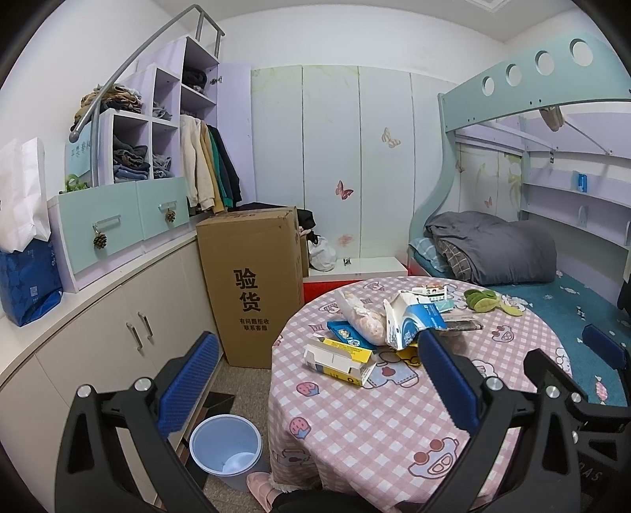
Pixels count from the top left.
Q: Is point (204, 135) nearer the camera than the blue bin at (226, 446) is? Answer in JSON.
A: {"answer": false}
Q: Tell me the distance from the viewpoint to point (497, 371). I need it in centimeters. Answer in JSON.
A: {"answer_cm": 27.5}
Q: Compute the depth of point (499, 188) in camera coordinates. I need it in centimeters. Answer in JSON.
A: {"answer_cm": 154.6}
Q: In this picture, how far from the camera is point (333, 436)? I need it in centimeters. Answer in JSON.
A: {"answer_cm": 22.8}
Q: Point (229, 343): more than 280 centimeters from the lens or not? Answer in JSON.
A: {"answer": false}
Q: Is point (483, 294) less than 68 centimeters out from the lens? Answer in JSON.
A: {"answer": true}
